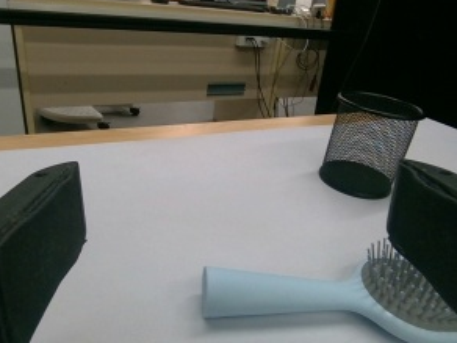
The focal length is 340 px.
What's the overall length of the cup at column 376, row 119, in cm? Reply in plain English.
Approximately 12.3 cm.
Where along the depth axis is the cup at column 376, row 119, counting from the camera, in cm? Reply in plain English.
The cup at column 376, row 119 sits about 33.9 cm away.
